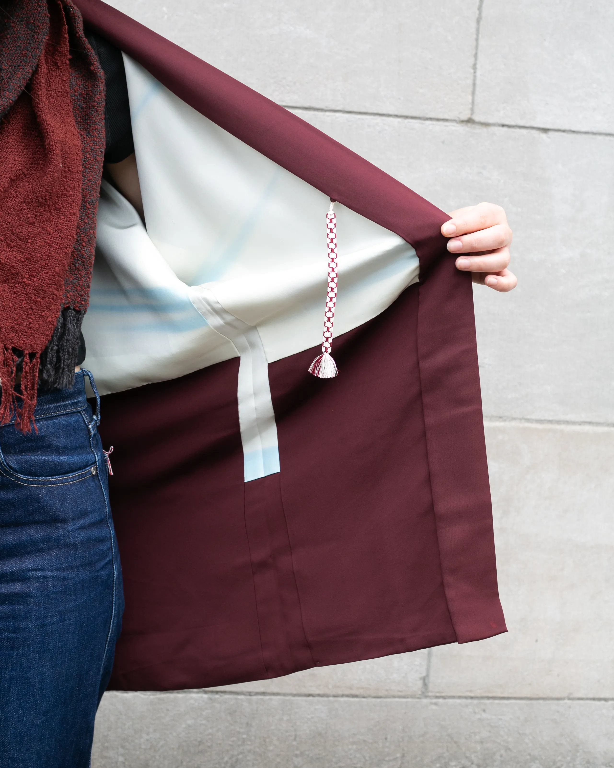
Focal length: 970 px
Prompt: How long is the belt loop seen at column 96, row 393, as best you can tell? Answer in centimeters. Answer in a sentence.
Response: The overall length of the belt loop seen at column 96, row 393 works out to 5.4 cm.

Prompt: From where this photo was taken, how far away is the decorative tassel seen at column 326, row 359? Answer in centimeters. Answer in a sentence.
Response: The picture puts the decorative tassel seen at column 326, row 359 at a depth of 96.3 cm.

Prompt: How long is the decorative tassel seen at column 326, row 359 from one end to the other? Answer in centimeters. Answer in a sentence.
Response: In real life, the decorative tassel seen at column 326, row 359 is about 17.5 cm long.

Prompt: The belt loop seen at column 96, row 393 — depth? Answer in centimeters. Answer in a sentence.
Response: The distance between the camera and the belt loop seen at column 96, row 393 comes out to 94.4 cm.

